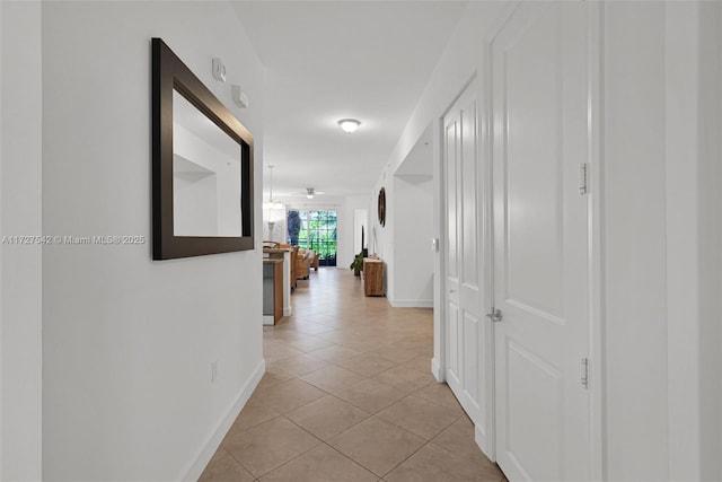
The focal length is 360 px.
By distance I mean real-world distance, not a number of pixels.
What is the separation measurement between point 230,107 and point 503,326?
201 cm

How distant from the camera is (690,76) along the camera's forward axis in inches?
29.0

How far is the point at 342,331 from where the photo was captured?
4500mm

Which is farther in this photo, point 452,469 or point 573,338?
point 452,469

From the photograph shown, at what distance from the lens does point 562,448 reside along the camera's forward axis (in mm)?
1272

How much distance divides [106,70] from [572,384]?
177cm

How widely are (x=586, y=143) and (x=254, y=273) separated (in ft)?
7.69

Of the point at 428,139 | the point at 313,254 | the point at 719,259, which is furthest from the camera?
the point at 313,254

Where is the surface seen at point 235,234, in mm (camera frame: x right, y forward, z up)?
(-798, 2303, 43)

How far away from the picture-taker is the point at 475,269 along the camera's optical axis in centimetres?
216

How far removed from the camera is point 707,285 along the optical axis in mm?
719

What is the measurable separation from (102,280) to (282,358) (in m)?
2.60

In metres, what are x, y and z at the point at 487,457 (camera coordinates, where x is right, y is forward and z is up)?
(0.66, 1.88, -1.12)

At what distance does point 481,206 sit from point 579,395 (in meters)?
1.07

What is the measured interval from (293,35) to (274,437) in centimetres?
258

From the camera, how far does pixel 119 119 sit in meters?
1.16

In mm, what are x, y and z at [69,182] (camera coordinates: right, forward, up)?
(-771, 959, 155)

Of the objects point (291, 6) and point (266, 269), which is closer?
point (291, 6)

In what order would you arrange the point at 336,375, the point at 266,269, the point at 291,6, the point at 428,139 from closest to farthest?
the point at 291,6
the point at 336,375
the point at 428,139
the point at 266,269

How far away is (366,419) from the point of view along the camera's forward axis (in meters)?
2.30

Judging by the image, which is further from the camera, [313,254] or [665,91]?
[313,254]

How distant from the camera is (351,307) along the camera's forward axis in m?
6.02

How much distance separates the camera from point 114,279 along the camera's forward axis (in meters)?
1.13
